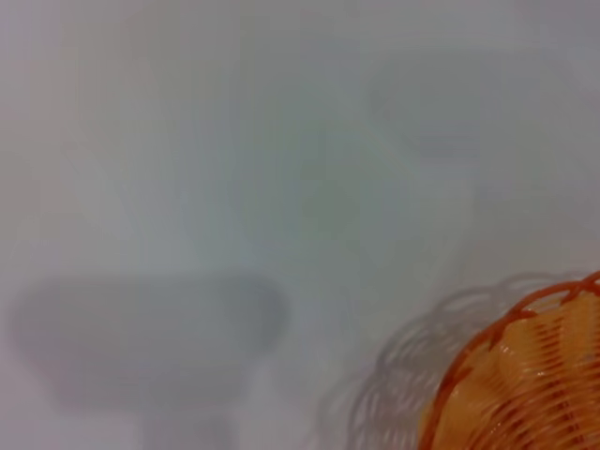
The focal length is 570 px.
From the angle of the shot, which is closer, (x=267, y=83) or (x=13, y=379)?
(x=13, y=379)

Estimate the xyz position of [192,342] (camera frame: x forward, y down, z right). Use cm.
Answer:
(22.6, 4.5, -4.0)

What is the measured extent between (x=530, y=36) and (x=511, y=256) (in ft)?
0.41

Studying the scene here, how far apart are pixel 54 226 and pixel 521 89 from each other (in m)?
0.23

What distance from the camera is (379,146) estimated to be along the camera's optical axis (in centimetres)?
26.8

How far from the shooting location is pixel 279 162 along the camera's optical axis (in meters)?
0.26

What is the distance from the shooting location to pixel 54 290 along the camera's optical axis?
0.23 m

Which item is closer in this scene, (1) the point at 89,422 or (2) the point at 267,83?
(1) the point at 89,422

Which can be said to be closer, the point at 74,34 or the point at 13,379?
the point at 13,379

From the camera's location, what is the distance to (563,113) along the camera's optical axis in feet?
0.94

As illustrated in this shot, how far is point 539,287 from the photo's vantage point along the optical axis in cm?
25.3

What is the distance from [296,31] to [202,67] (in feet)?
0.17

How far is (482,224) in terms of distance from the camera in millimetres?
260

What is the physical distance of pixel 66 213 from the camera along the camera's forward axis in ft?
0.78

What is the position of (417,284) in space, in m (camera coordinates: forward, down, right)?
(0.246, 0.025, 0.053)

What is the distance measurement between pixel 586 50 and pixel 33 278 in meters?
0.29

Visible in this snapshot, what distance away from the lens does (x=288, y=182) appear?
0.840ft

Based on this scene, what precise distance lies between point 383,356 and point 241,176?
9.9 centimetres

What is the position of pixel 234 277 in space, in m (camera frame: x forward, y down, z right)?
(0.238, 0.021, -0.025)

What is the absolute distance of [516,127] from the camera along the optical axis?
11.05 inches

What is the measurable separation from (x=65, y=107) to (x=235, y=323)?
12.3cm
